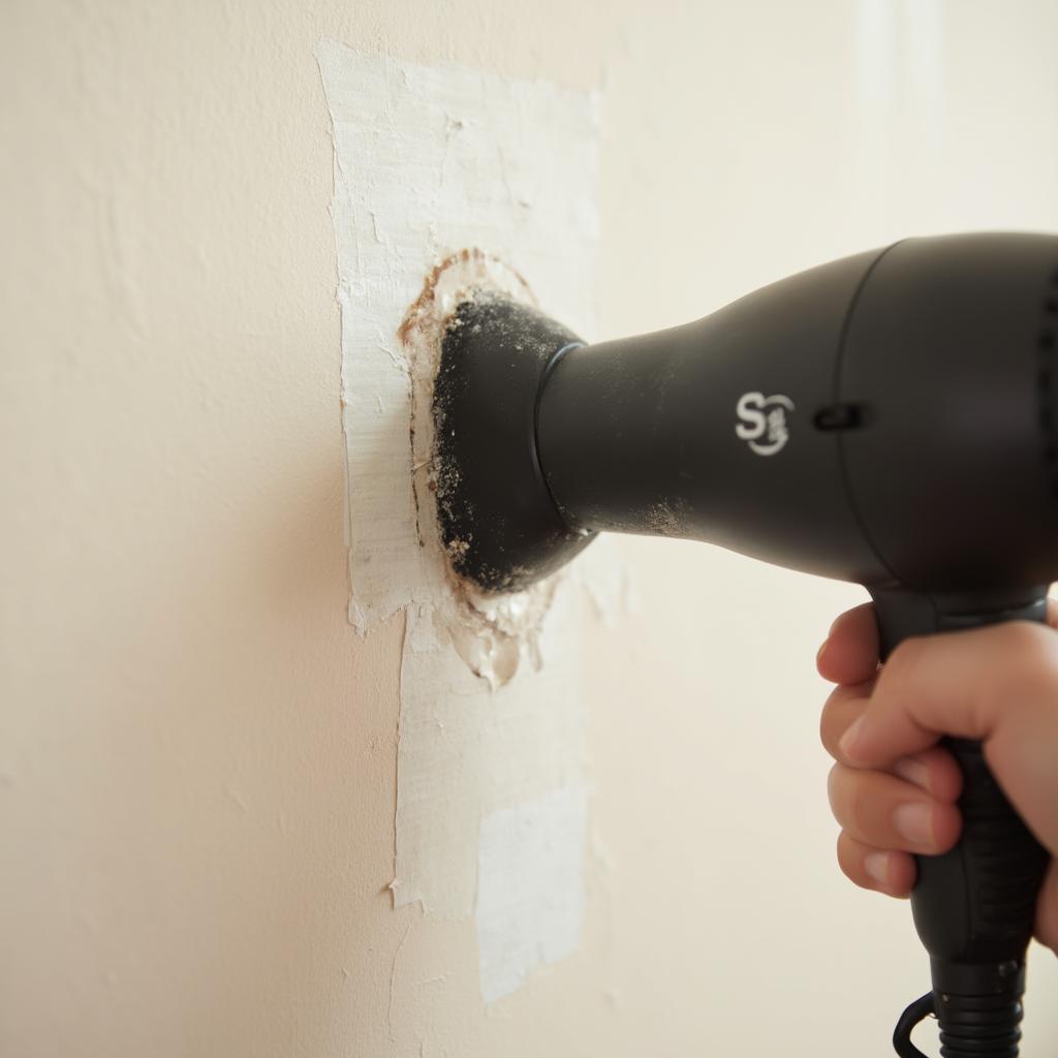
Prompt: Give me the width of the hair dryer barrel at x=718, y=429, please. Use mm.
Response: 63 millimetres.

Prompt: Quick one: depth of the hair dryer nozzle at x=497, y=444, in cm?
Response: 46.3 centimetres.

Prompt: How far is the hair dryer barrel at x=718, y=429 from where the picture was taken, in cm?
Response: 39.8 centimetres.

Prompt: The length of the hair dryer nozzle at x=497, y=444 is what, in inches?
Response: 3.8 inches.

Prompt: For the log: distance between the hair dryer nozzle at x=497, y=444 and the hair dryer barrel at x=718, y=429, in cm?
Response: 9.0 centimetres.

